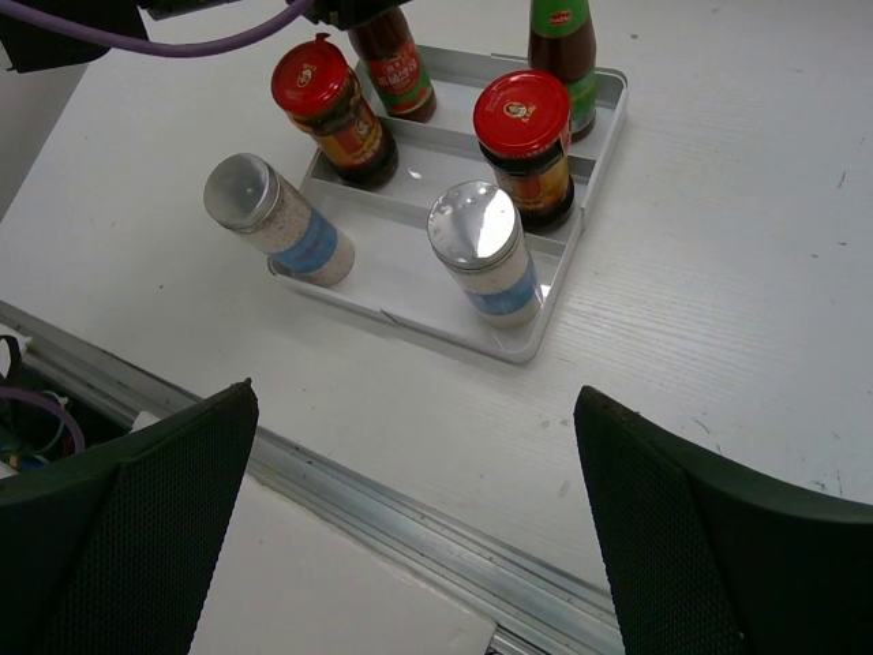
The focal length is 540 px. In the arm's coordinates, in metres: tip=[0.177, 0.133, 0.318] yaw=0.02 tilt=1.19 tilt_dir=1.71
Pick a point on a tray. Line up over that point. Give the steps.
Tray: pixel (409, 294)
Where the gripper would land: (540, 461)
Gap right in the picture ≈ -0.113 m
Gap up in the picture ≈ 0.153 m
Picture right, in the arm's axes = (cos(yaw), sin(yaw)) = (cos(0.02), sin(0.02)) = (1.000, 0.020)
Picture up, in the arm's axes = (-sin(yaw), cos(yaw)) = (-0.020, 1.000)
Move = gap right * picture right + gap up * picture up = -0.113 * (1.000, 0.020) + 0.153 * (-0.020, 1.000) = (-0.116, 0.151) m
Target = tip + move = (0.177, 0.133) + (-0.116, 0.151) = (0.061, 0.284) m
Distance to move = sqrt((-0.116)^2 + 0.151^2) = 0.190 m
Already lined up (within 0.02 m)? 0.190 >= 0.02, so no
